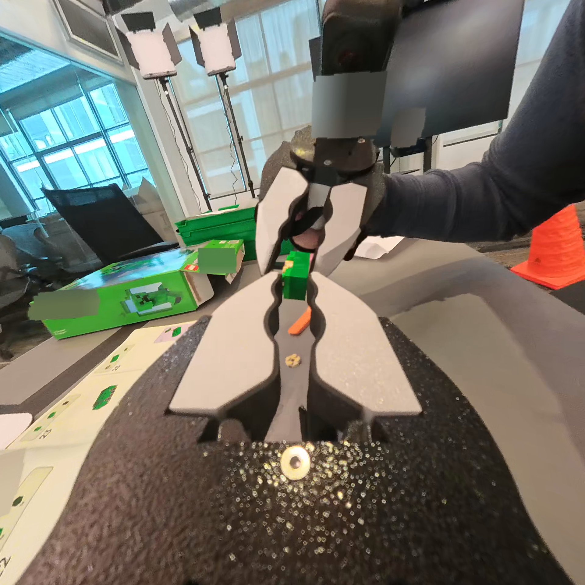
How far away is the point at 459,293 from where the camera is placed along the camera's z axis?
0.310m

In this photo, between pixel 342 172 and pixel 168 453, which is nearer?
pixel 168 453

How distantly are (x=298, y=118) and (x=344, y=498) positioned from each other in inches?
175.78

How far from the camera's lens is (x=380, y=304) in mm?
326

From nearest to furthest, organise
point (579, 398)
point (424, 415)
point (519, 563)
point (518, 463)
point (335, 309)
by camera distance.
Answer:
1. point (519, 563)
2. point (424, 415)
3. point (335, 309)
4. point (518, 463)
5. point (579, 398)

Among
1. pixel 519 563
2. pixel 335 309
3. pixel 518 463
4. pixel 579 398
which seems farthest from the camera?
pixel 579 398

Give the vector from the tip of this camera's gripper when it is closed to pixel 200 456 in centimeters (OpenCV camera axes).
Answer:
(-1.9, 4.3, -9.4)

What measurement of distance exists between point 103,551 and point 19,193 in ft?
21.122

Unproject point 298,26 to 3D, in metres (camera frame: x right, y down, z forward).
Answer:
(0.081, -3.474, 3.200)

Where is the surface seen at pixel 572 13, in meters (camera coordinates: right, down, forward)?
(0.224, -0.224, 0.197)

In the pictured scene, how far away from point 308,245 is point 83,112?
5.651m

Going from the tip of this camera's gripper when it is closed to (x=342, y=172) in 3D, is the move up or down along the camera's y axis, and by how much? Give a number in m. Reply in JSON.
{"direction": "up", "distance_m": 0.086}

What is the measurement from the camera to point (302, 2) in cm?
309.8

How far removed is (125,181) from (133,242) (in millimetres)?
4066

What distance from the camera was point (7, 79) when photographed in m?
3.166

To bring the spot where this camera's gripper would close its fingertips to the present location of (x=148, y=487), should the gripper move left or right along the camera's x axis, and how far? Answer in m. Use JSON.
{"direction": "left", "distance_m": 0.027}

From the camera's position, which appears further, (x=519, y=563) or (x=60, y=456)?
(x=60, y=456)

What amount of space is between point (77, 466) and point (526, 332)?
38.4cm

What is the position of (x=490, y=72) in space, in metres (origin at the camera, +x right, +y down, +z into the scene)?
(1.685, -1.871, 2.086)

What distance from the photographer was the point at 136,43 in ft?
4.813

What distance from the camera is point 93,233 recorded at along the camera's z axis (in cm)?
106.0

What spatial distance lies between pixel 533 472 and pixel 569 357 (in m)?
0.117

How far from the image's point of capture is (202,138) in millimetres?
3965

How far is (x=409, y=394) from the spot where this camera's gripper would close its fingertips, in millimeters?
91

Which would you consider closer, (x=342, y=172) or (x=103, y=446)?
(x=103, y=446)

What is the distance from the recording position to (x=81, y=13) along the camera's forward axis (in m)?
2.692

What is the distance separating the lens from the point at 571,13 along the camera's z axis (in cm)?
19.7
